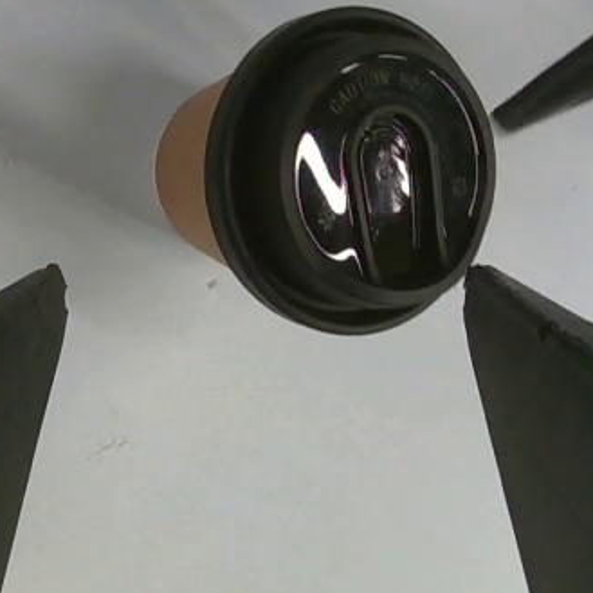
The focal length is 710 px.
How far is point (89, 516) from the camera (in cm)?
25.3
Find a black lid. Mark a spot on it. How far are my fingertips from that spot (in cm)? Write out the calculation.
Where the fingertips would meet: at (260, 287), depth ≈ 14.9 cm
Black lid: at (354, 161), depth ≈ 17.6 cm
Ahead = object depth - fingertip depth = 17.6 - 14.9 = 2.7 cm
Right of the fingertips ≈ 2.3 cm
Down from the fingertips ≈ -2.8 cm
Distance = sqrt(ahead^2 + right^2 + down^2) = sqrt(2.7^2 + 2.3^2 + (-2.8)^2) = 4.5 cm
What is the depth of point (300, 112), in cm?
17.0
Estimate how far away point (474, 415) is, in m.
0.343
